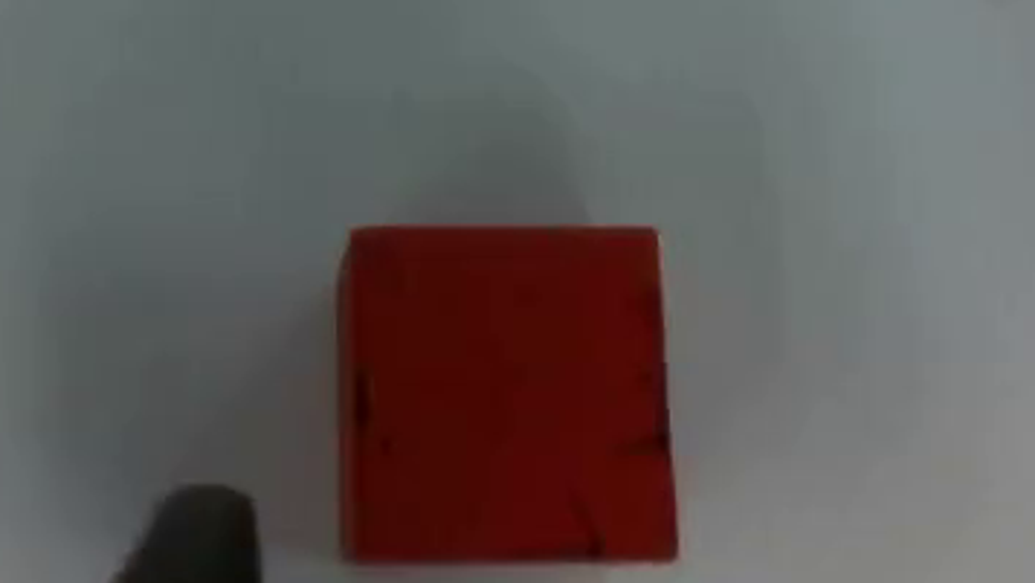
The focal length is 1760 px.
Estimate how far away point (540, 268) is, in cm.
27.0
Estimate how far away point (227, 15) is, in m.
0.33
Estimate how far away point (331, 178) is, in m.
0.32
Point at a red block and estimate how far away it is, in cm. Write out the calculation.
Pixel: (503, 393)
Endpoints: (507, 227), (507, 564)
Size in the image = 564 - 227 = 337 px
Actual size: about 5.0 cm
Distance = focal length * actual size / size in the image = 1760 * 5.0 / 337 = 26.1 cm
